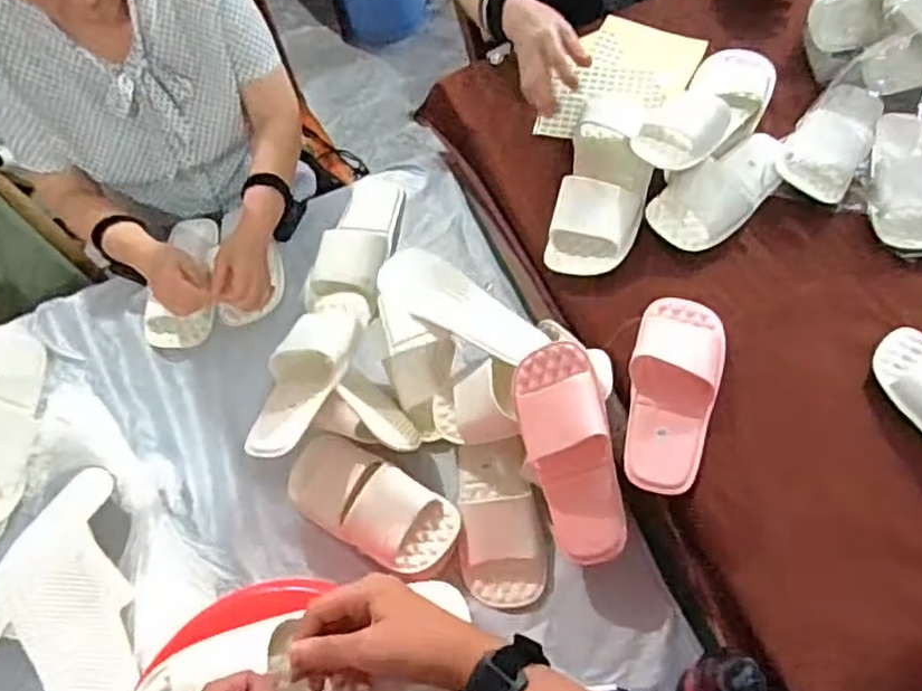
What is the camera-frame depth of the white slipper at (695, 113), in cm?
99.8
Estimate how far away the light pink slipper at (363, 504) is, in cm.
85.7
